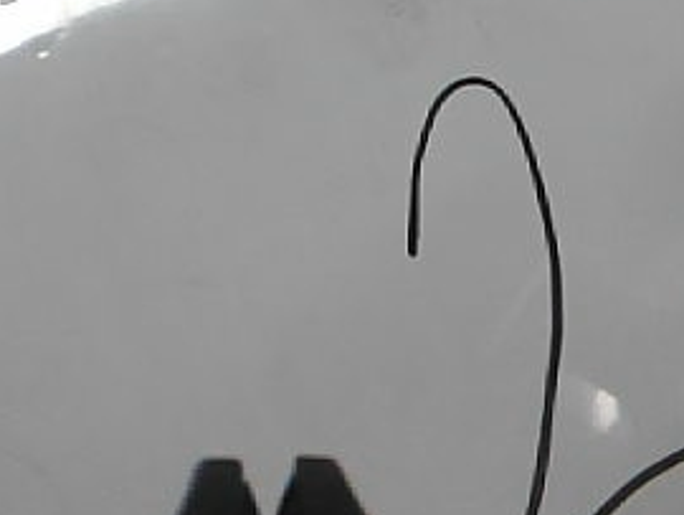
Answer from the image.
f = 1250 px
**Question:** Let me know whether point x=670, y=95 is farther from the camera than 58 cm. (yes/no)
**Answer:** no

**Question:** Let me know the depth of point x=181, y=120. Use centimeters. Tell me briefly.
**Answer:** I'd estimate 32.9 cm.

**Question:** So is point x=79, y=483 further from the camera than 10 cm, would you say? (yes/no)
**Answer:** yes

**Question:** Point x=632, y=252: more than 70 cm from the lens or not? (yes/no)
**Answer:** no

**Question:** Point x=492, y=295 is how far from point x=578, y=105 (centimeters)? Tell me briefly.
**Answer:** Around 7.1 cm.

**Question:** Is point x=578, y=105 nearer than 62 cm to the camera or not? (yes/no)
**Answer:** yes

**Question:** what depth is point x=492, y=295 at
Use centimeters. Tell me briefly.
**Answer:** Roughly 34.2 cm.

**Question:** How far off is point x=581, y=186 from whoever took this picture (centimeters)? Tell me briefly.
**Answer:** 36.4 cm or so.

